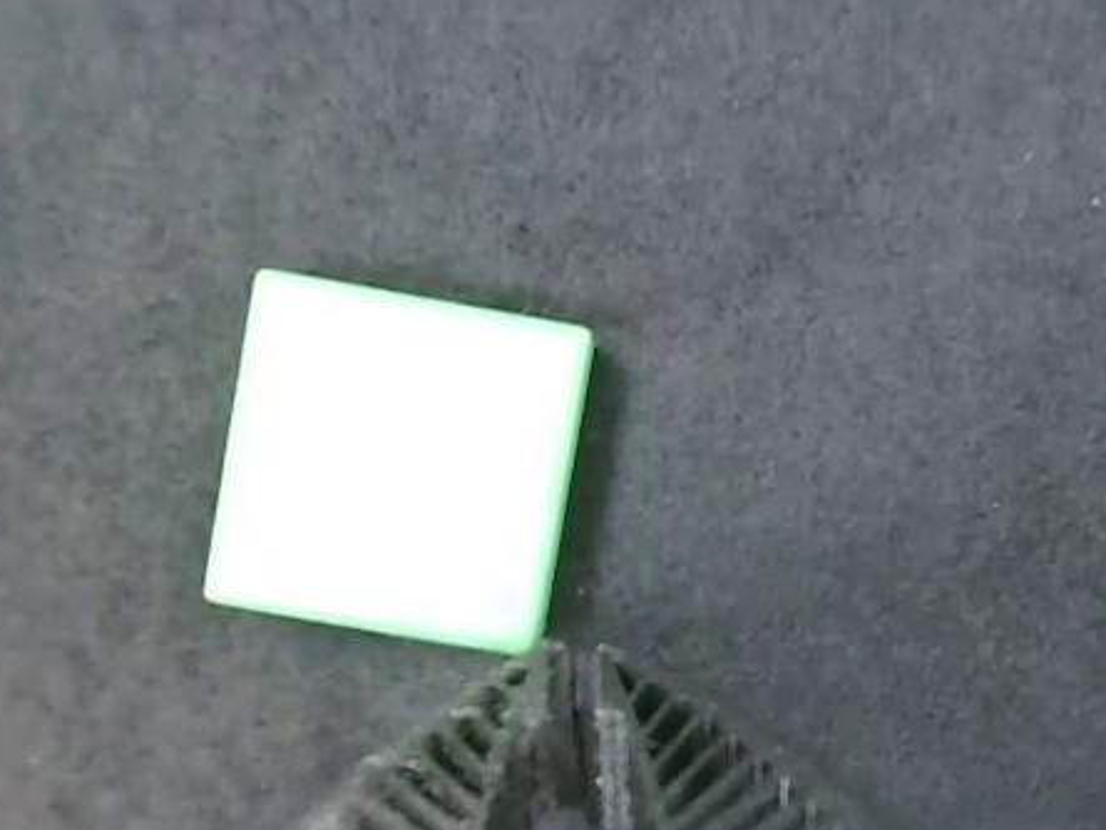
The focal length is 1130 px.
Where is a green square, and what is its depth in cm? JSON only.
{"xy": [401, 458], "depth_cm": 12.0}
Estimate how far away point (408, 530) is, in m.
0.120
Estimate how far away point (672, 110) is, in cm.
12.9
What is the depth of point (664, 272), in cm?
12.9
